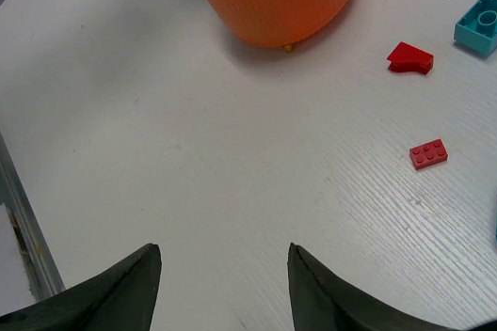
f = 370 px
Please say distance from gripper finger tip until the small red lego seen at (428, 154).
21.7 cm.

